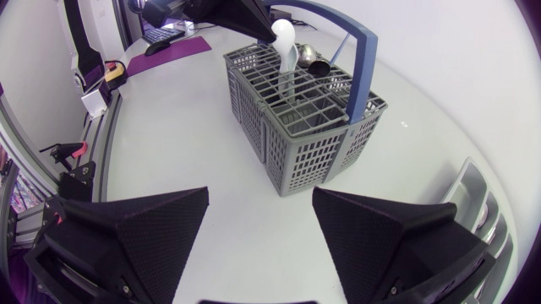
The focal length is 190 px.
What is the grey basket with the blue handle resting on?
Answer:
It's resting on a white tabletop.
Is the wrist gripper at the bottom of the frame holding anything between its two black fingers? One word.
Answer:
No
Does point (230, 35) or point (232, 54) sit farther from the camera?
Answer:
point (230, 35)
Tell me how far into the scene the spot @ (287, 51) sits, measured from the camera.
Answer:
0.192 metres
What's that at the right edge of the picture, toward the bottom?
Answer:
a grey compartmented tray
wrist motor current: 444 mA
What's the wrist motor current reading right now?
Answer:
The wrist motor current is 444 mA.
